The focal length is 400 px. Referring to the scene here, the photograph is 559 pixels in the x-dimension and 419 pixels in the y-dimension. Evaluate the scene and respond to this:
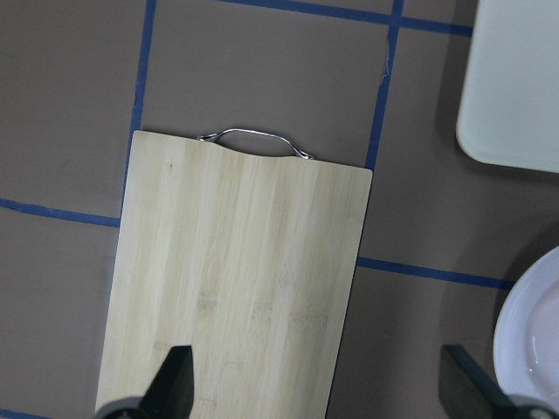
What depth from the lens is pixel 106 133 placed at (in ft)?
1.371

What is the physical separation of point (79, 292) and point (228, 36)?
311mm

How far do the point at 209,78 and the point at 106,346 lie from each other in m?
0.301

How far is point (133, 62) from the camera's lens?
1.344 feet

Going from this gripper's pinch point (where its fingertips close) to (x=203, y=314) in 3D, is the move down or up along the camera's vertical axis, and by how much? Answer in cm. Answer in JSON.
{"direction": "down", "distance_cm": 5.0}

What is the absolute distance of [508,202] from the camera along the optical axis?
1.320 feet

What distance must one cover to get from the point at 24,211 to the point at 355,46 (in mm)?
384

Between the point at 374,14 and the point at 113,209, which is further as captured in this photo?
the point at 113,209

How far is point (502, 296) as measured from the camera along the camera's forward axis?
41.3cm

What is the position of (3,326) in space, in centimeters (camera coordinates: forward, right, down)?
(44.4, -30.7, 12.8)

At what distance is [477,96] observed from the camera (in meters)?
0.390

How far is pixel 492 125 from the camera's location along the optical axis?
0.392 metres

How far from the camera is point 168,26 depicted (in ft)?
1.328

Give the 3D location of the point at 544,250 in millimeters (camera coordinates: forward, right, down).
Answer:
(406, 264, 39)

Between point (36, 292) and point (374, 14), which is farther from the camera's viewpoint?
point (36, 292)

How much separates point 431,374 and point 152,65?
16.88 inches

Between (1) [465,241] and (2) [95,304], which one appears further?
(2) [95,304]

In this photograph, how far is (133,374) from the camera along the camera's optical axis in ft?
1.411

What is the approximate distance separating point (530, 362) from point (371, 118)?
28.8cm

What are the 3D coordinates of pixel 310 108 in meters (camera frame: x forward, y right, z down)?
(0.404, 0.029, -0.102)

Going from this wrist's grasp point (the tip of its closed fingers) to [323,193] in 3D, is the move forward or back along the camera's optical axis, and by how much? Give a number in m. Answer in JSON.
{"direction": "forward", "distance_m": 0.242}

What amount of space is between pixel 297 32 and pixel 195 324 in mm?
313

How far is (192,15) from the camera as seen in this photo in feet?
1.320

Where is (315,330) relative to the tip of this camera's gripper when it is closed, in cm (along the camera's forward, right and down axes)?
(25.6, 2.2, 6.5)

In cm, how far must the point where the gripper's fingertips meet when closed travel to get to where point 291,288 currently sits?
25.3
